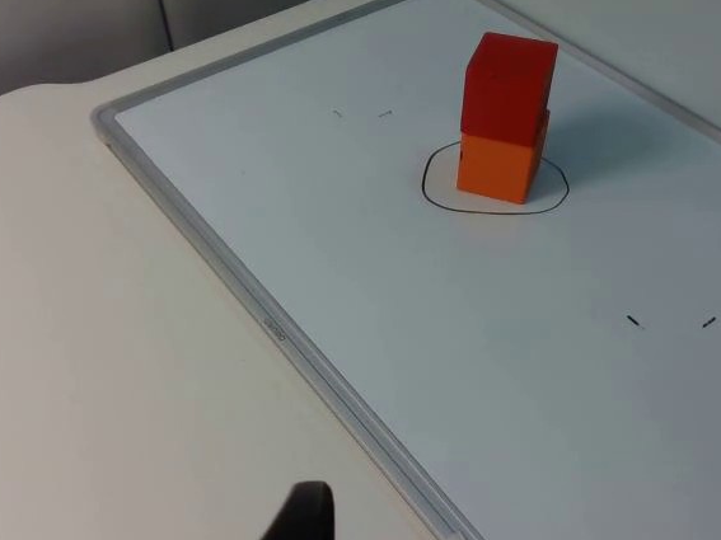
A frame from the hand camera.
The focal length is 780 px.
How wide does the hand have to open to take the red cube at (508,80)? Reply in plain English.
That'd be about 54 millimeters.

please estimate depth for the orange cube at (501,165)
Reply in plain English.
Maybe 545 millimeters.

